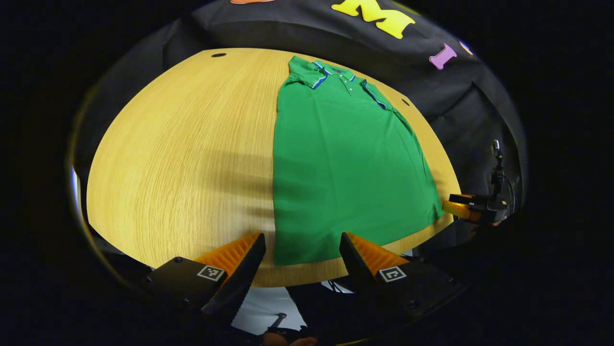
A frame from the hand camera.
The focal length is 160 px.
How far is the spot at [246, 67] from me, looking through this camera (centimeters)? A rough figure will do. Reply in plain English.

The distance from the camera to the spot at [246, 67] is 26 cm.

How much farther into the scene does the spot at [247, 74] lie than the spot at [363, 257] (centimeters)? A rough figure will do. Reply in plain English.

The additional distance from the camera to the spot at [247, 74], beyond the spot at [363, 257], is 15 cm.

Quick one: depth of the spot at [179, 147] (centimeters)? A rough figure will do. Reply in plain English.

From the viewpoint of this photo, the spot at [179, 147] is 14 cm away.

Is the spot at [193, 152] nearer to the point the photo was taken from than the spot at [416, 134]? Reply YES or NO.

YES

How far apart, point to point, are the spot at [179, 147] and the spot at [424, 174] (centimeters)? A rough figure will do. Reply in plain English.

From the spot at [179, 147] to the spot at [424, 174] it is 44 cm.

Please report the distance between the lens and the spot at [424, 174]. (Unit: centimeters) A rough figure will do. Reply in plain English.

From where the picture was taken, the spot at [424, 174] is about 27 cm away.

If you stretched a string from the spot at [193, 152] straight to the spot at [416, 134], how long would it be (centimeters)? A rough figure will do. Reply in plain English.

The distance of the spot at [193, 152] from the spot at [416, 134] is about 53 cm.

